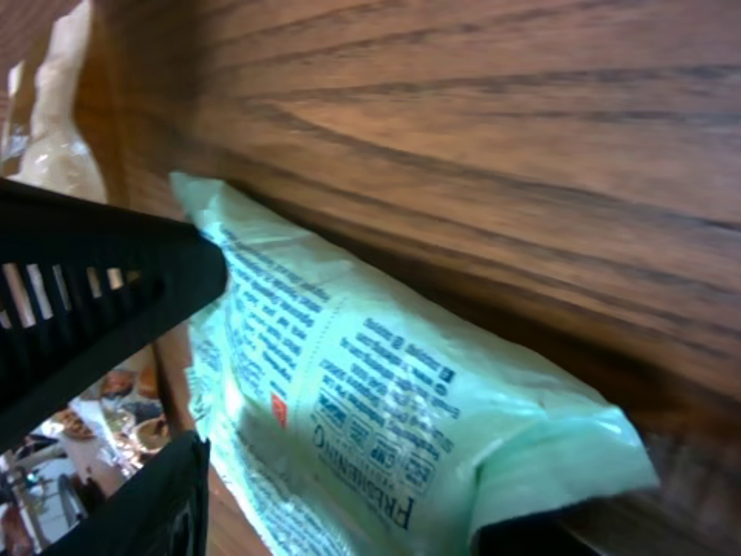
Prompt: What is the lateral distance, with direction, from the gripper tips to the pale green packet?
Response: About 1.2cm right, I think.

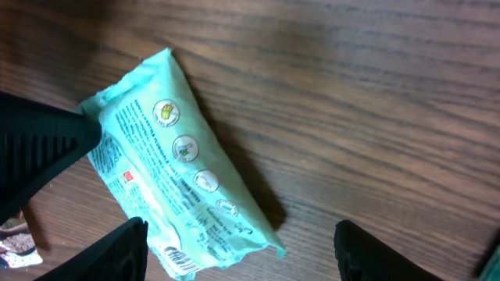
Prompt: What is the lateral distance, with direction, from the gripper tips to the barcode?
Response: About 3.6cm left, I think.

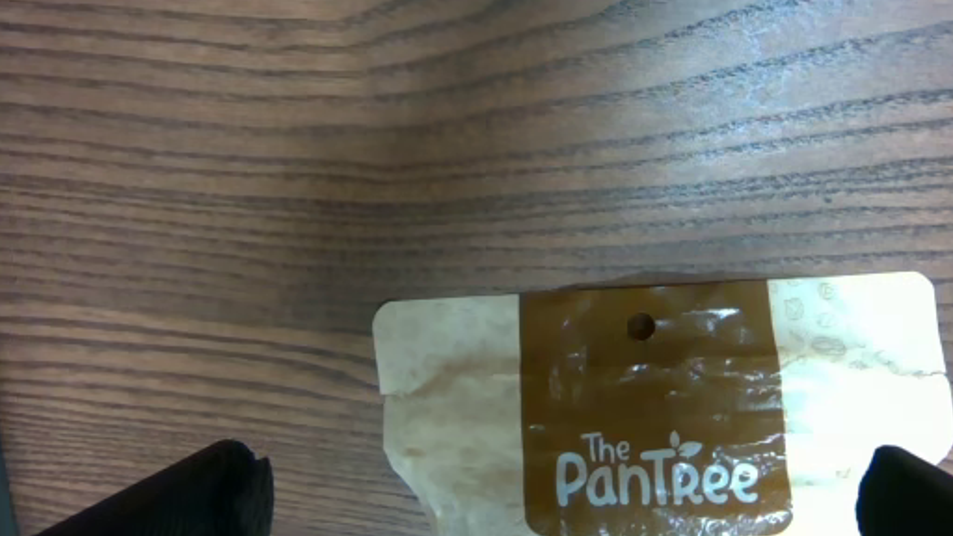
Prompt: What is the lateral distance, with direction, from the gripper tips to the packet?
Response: About 2.6cm right, I think.

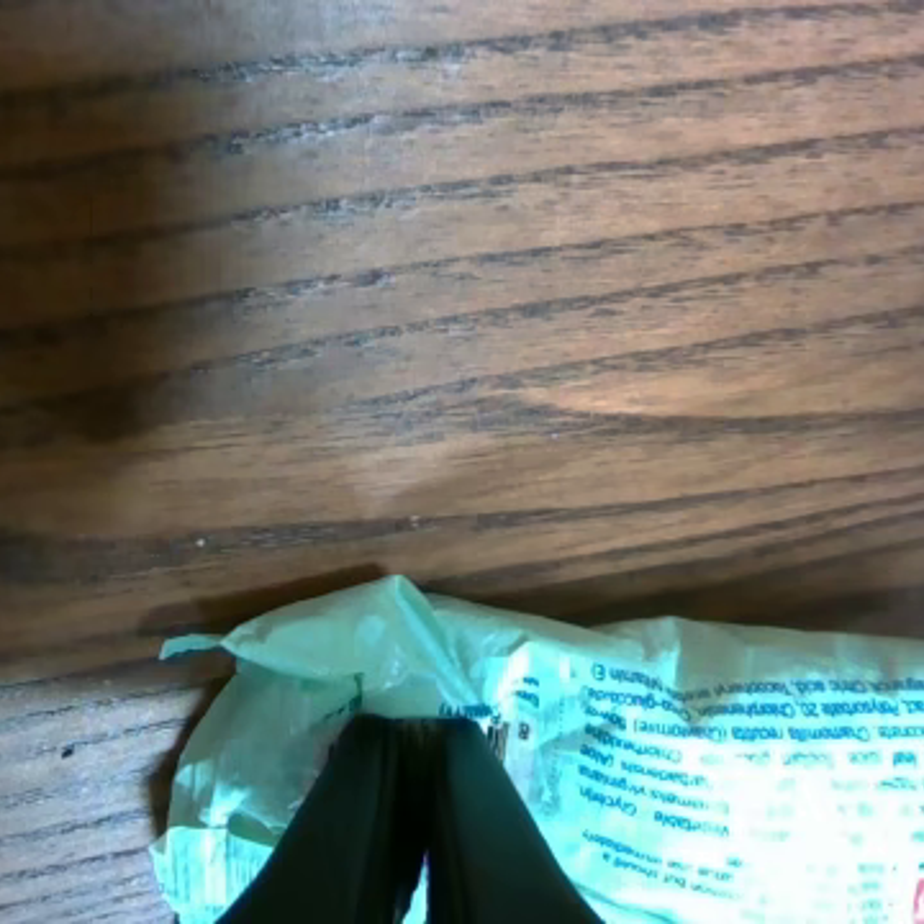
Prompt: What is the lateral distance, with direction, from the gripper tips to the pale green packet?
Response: About 4.3cm right, I think.

